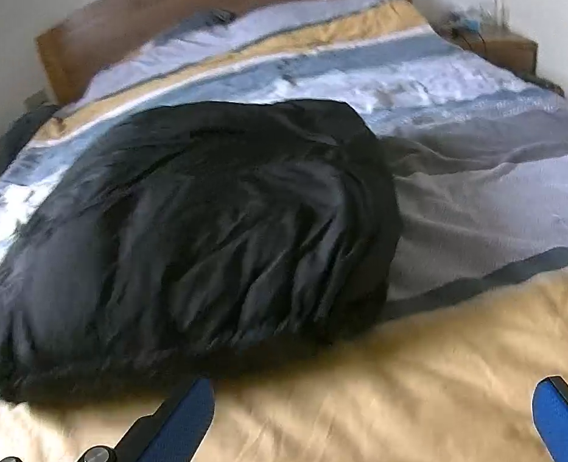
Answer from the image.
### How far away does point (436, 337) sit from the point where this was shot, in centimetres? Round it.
About 27 cm.

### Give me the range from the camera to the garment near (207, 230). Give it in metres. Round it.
About 0.28 m.

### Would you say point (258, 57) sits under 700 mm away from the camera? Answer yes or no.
No.

